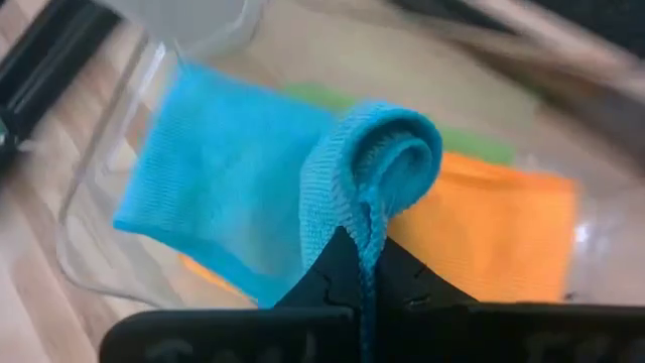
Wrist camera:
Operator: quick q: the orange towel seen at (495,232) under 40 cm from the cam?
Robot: yes
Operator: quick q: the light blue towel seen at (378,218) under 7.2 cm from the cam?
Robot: no
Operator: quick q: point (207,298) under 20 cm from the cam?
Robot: no
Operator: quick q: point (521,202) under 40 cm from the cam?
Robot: yes
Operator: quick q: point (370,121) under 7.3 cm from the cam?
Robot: no
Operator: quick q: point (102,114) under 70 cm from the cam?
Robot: yes
